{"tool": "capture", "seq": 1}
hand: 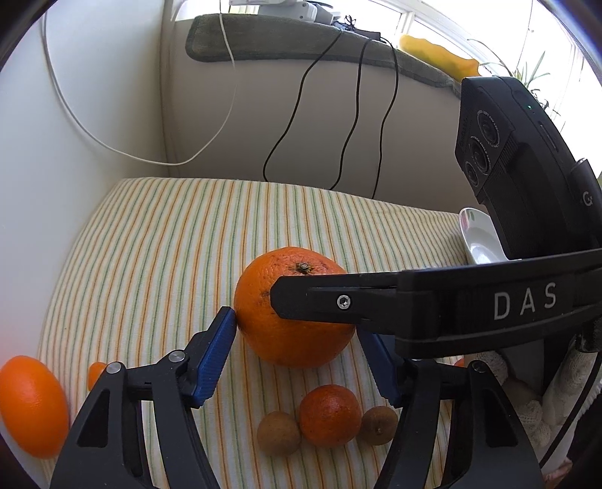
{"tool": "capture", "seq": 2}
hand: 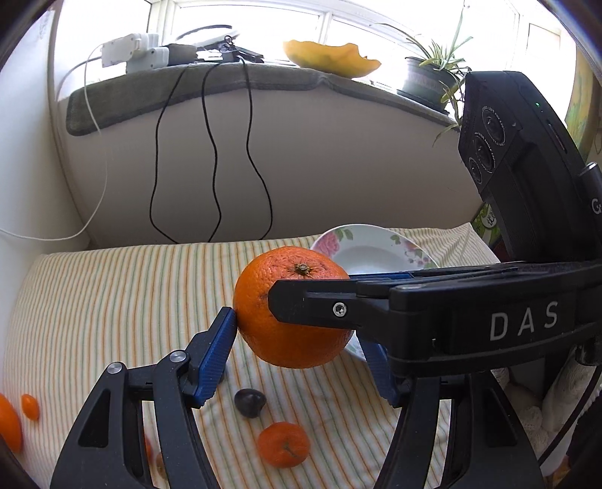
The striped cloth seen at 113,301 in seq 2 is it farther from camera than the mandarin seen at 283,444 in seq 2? Yes.
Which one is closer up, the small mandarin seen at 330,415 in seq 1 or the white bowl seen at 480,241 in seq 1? The small mandarin is nearer the lens.
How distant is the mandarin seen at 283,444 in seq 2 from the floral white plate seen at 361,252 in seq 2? Roughly 21.8 centimeters.
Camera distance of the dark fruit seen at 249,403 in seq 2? I'd say 13.9 centimeters.
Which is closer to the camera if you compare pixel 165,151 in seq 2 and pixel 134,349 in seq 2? pixel 134,349 in seq 2
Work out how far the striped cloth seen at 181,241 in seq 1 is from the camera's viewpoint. 17.4 centimeters, roughly.
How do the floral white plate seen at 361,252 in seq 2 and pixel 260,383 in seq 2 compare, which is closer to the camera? Pixel 260,383 in seq 2, it seems.
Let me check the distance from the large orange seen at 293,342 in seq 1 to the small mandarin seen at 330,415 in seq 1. Around 4.4 centimeters.
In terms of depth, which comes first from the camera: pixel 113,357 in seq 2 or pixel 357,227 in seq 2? That would be pixel 113,357 in seq 2.
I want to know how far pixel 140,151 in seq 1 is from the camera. About 25.6 centimeters.
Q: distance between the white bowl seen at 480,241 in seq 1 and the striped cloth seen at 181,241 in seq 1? Somewhere around 36.6 centimeters.
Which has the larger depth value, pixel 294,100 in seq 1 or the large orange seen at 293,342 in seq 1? Looks like pixel 294,100 in seq 1.
